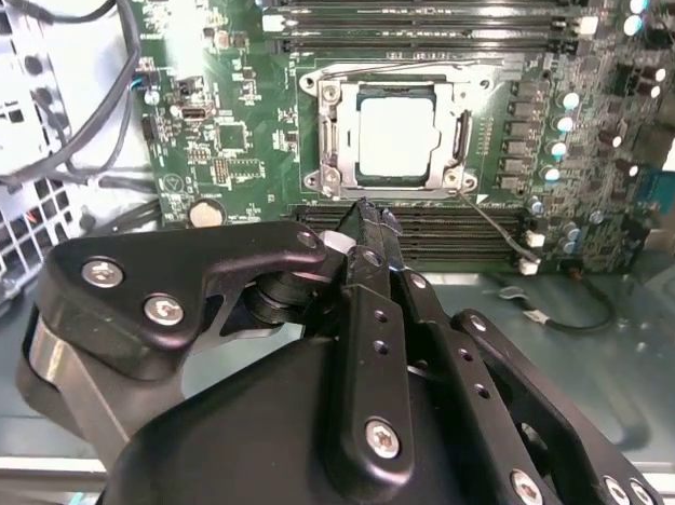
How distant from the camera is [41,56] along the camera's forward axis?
0.239 metres

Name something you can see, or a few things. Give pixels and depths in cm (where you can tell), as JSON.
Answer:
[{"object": "thin wire lever", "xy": [497, 226]}, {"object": "silver cpu cover", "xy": [331, 135], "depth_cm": 23.7}]

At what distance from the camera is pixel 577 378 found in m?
0.209

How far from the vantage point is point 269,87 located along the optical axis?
0.232 m

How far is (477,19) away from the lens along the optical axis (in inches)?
8.30

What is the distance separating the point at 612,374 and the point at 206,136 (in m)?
0.250

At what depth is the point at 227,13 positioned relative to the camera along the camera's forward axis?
0.215 metres

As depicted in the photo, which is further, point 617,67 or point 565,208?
point 565,208

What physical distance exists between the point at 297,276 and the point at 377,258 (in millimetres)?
28

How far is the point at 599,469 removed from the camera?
8.0cm

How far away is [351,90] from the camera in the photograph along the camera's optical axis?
224mm

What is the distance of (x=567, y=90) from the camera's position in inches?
8.92

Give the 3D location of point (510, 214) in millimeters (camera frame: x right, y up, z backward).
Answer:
(106, 23, -262)

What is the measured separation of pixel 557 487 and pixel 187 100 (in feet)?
0.768

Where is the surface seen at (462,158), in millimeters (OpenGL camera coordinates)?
(71, 53, -242)

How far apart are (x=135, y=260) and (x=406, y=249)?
215mm

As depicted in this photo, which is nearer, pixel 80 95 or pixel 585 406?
pixel 585 406
